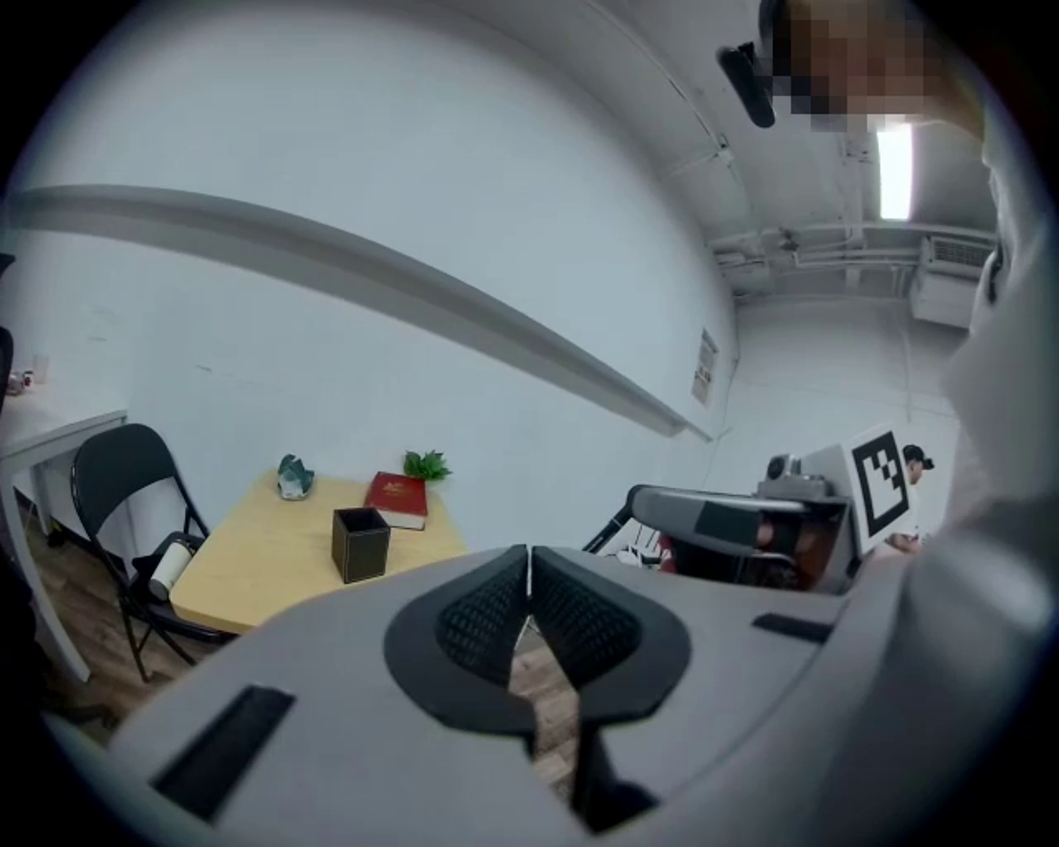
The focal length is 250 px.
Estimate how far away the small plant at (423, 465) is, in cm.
94.4
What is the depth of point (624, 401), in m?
1.494
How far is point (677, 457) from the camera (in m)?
2.064
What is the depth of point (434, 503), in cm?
86.1
